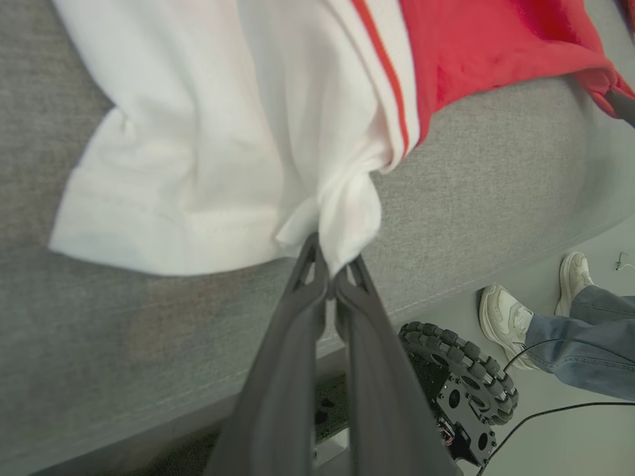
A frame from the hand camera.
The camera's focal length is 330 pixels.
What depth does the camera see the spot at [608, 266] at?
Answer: The depth at the spot at [608, 266] is 120.6 cm.
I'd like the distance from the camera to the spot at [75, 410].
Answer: The spot at [75, 410] sits 8.8 cm from the camera.
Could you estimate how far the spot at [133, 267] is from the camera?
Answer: The range from the camera to the spot at [133, 267] is 8.5 cm.
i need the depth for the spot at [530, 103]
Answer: The z-distance from the camera to the spot at [530, 103] is 18.9 cm.
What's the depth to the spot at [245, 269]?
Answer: The spot at [245, 269] sits 10.6 cm from the camera.
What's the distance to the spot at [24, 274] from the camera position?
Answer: Along the camera's viewing axis, the spot at [24, 274] is 7.4 cm out.
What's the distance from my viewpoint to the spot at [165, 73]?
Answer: The camera is separated from the spot at [165, 73] by 7.7 cm.
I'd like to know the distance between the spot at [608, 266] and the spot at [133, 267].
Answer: The 3D distance between the spot at [608, 266] and the spot at [133, 267] comes to 161.9 cm.
